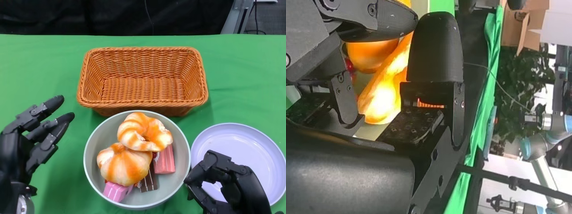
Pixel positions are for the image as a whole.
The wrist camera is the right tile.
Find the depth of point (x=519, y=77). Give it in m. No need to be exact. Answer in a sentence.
Point (x=519, y=77) lies at roughly 4.45 meters from the camera.
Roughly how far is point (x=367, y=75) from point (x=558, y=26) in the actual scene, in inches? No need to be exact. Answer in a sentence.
The 3D distance between point (x=367, y=75) and point (x=558, y=26) comes to 106 inches.
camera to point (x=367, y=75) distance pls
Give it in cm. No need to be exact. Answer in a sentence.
Point (x=367, y=75) lies at roughly 28 centimeters from the camera.
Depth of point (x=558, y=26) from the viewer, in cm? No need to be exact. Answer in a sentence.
From where the picture was taken, point (x=558, y=26) is about 259 centimeters away.
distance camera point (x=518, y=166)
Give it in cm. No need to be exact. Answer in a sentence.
Looking through the camera, point (x=518, y=166) is about 207 centimeters away.
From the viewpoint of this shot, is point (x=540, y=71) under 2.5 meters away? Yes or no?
no
